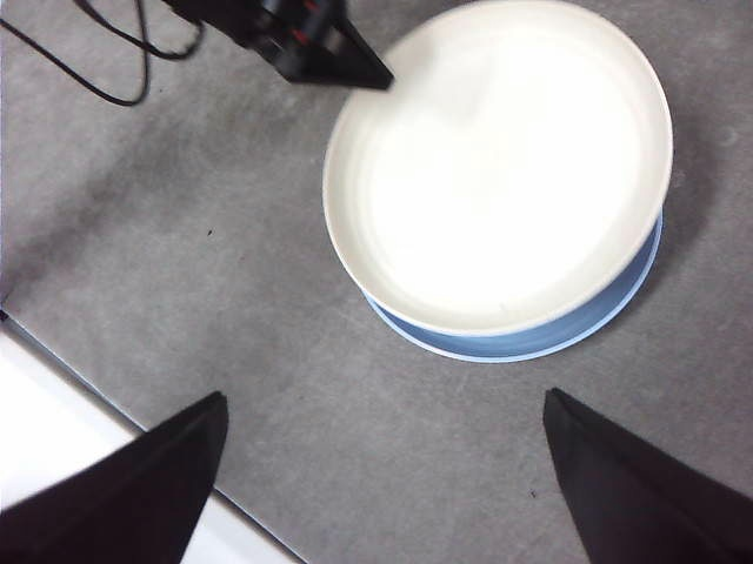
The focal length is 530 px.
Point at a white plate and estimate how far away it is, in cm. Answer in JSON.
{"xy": [495, 187], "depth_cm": 32.9}
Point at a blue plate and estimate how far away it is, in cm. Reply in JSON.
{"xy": [555, 335], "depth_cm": 31.5}
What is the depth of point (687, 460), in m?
0.290
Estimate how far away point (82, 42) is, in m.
0.573
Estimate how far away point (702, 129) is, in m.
0.351
